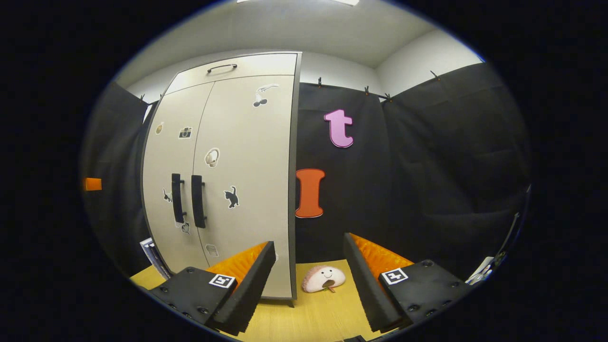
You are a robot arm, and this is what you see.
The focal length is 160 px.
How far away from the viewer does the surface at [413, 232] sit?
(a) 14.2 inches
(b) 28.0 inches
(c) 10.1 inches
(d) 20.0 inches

(b)

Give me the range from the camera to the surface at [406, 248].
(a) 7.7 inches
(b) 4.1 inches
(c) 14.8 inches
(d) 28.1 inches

(d)

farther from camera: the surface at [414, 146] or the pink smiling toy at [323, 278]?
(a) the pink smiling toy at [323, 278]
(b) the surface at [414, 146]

(b)

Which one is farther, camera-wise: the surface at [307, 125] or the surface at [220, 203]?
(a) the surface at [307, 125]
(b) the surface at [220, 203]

(a)

